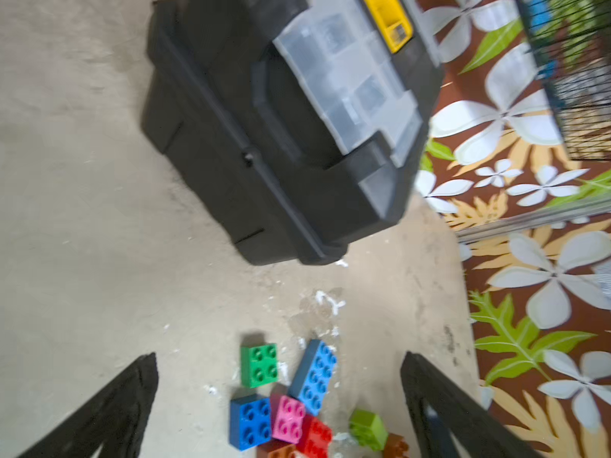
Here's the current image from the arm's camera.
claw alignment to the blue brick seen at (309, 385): Right by 1.1 inches; down by 7.0 inches.
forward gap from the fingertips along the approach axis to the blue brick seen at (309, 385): 4.3 inches.
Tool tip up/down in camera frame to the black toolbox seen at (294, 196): Up.
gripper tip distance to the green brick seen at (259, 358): 6.5 inches.
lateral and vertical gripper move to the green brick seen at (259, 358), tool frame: Left by 0.9 inches; down by 5.1 inches.
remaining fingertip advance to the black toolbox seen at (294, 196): 4.4 inches.
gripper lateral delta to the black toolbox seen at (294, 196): Right by 0.3 inches.
